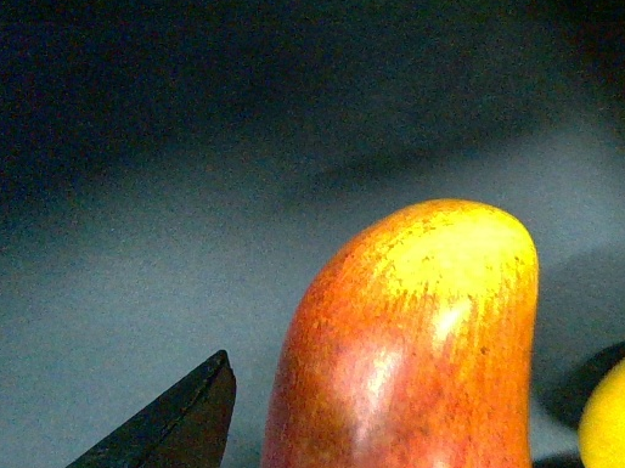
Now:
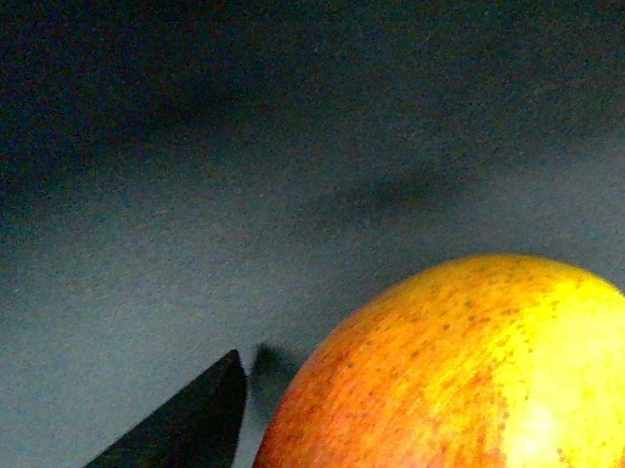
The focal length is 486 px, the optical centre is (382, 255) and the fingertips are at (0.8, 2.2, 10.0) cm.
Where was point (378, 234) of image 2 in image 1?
[372, 197]
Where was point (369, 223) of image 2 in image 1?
[364, 189]
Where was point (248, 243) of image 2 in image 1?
[274, 206]
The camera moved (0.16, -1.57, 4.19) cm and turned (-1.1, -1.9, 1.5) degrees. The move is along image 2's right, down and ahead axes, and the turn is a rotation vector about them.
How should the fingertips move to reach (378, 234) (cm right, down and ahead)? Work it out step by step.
Same point in image 1: (372, 197)
Lens distortion: small
With the camera's turn undone = (372, 197) rotated by (1.1, 1.9, -1.5) degrees = (386, 188)
Shift in y = 188 − 234 = -46 px
Pixels from centre = 188 − 255 = -67 px
Depth = (focal length × move down − pixels from centre × move ahead) ÷ shift = (486 × (-1.57) − (-67) × 4.19) ÷ (-46) = (-763.02 − (-280.73)) ÷ (-46) = -482.29 ÷ (-46) = 10.5 cm
Right of the camera = (x − centre x) × depth ÷ focal length = (378 − 382) × 10.5 ÷ 486 = -0.1 cm
Down from the camera = (y − centre y) × depth ÷ focal length = (234 − 255) × 10.5 ÷ 486 = -0.5 cm
Offset = (right, down, depth) − fingertips = (-0.1, -0.5, 10.5) − (0.8, 2.2, 10.0) = (-0.9, -2.7, 0.5) cm
Between the fingers? no
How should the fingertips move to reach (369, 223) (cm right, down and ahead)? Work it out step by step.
Same point in image 1: (364, 189)
Lens distortion: small
With the camera's turn undone = (364, 189) rotated by (1.1, 1.9, -1.5) degrees = (378, 180)
Shift in y = 180 − 223 = -43 px
Pixels from centre = 180 − 255 = -75 px
Depth = (focal length × move down − pixels from centre × move ahead) ÷ shift = (486 × (-1.57) − (-75) × 4.19) ÷ (-43) = (-763.02 − (-314.25)) ÷ (-43) = -448.77 ÷ (-43) = 10.4 cm
Right of the camera = (x − centre x) × depth ÷ focal length = (369 − 382) × 10.4 ÷ 486 = -0.3 cm
Down from the camera = (y − centre y) × depth ÷ focal length = (223 − 255) × 10.4 ÷ 486 = -0.7 cm
Offset = (right, down, depth) − fingertips = (-0.3, -0.7, 10.4) − (0.8, 2.2, 10.0) = (-1.1, -2.9, 0.4) cm
Between the fingers? no
